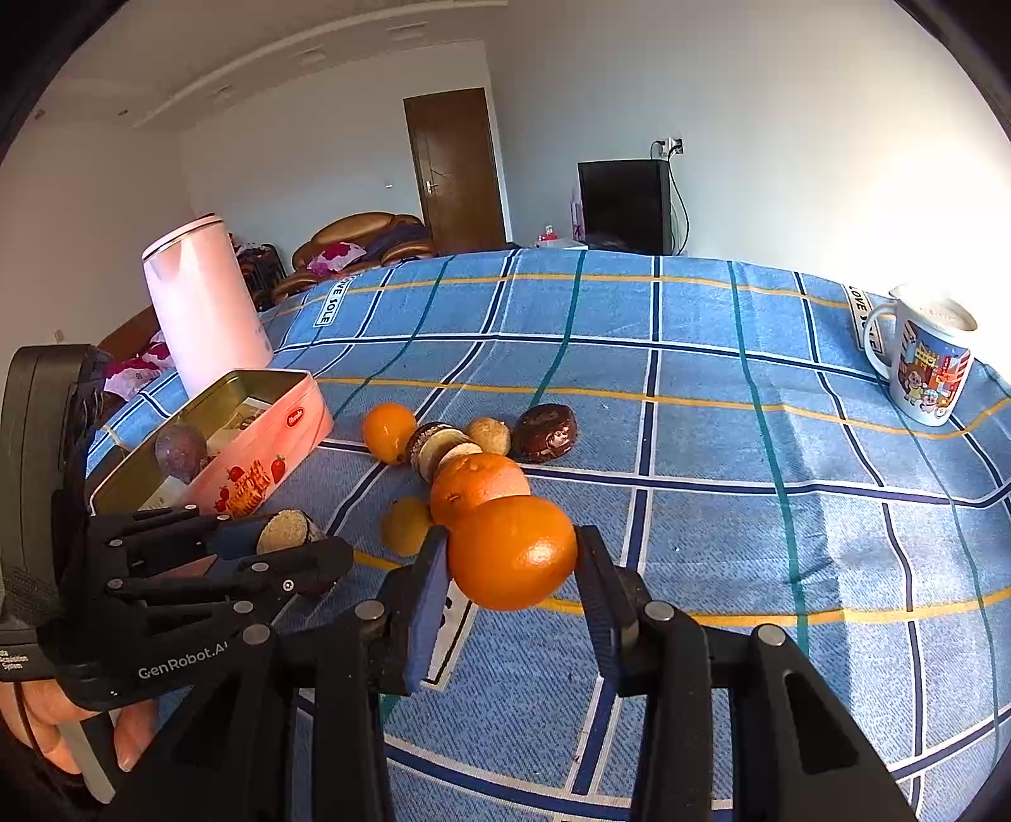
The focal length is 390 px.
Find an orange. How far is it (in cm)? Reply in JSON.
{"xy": [514, 546], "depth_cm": 10.2}
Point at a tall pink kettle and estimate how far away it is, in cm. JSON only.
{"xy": [201, 301], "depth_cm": 32.0}
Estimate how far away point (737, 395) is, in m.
0.242
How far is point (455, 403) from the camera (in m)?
0.280
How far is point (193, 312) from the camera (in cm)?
31.8
